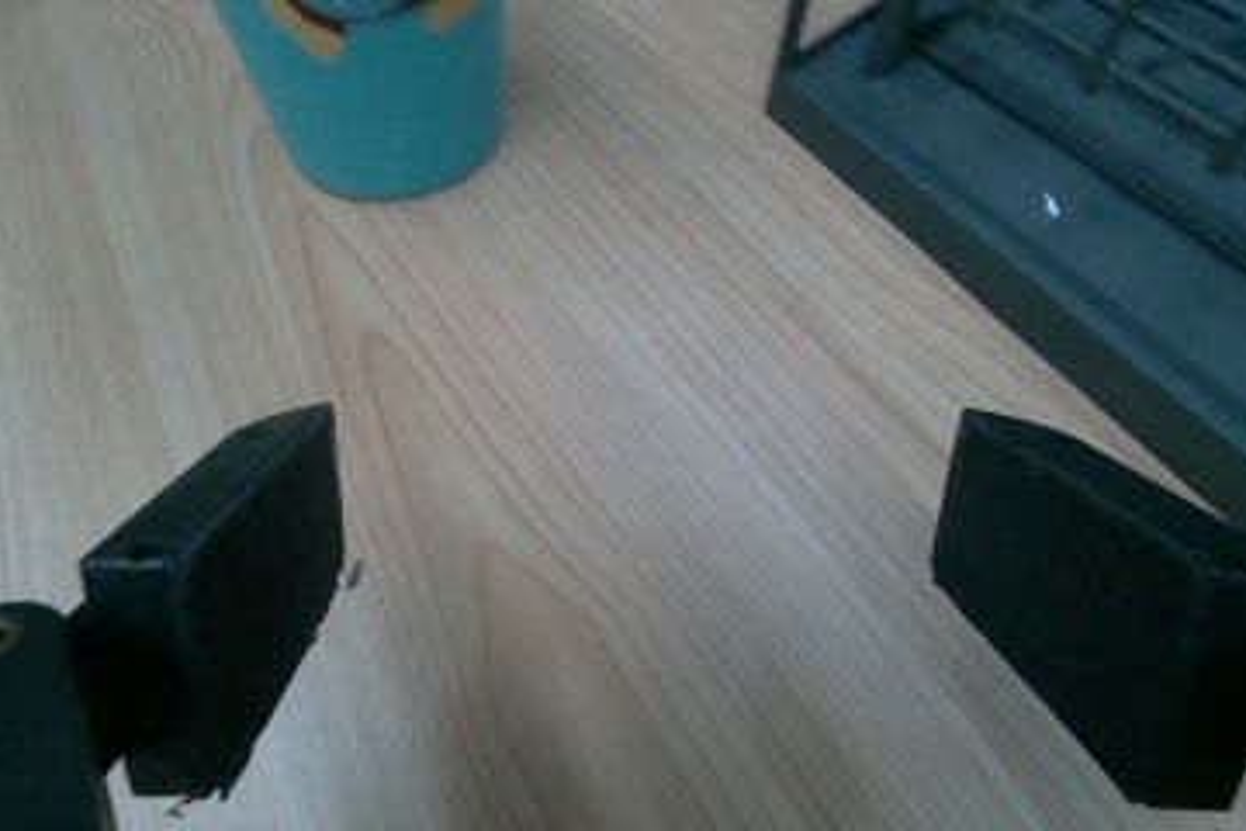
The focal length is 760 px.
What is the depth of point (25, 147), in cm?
21.1
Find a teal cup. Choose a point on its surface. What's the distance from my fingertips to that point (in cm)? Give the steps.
Where the fingertips would meet: at (622, 458), depth ≈ 11.2 cm
Teal cup: at (372, 70), depth ≈ 16.0 cm
Forward = object depth - fingertip depth = 16.0 - 11.2 = 4.8 cm
Right of the fingertips ≈ -5.0 cm
Down from the fingertips ≈ -8.0 cm
Total distance = √(forward² + right² + down²) = √(4.8² + (-5.0)² + (-8.0)²) = 10.6 cm
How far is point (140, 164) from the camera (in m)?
0.205
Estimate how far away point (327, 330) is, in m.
0.170
